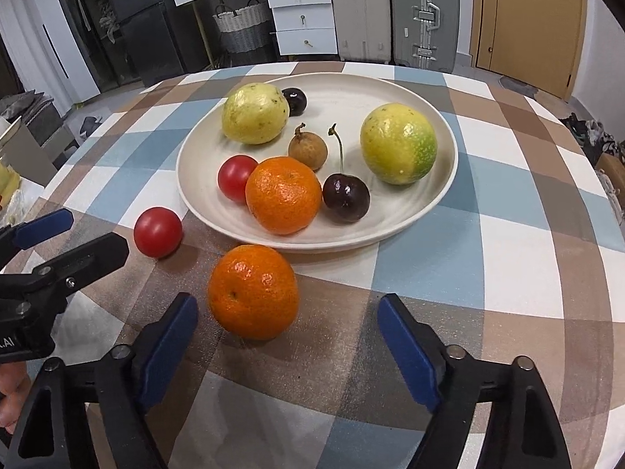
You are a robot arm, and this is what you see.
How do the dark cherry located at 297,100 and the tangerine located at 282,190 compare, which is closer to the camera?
the tangerine
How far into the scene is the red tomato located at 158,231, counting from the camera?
14.5 centimetres
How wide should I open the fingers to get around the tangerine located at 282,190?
3.9 centimetres
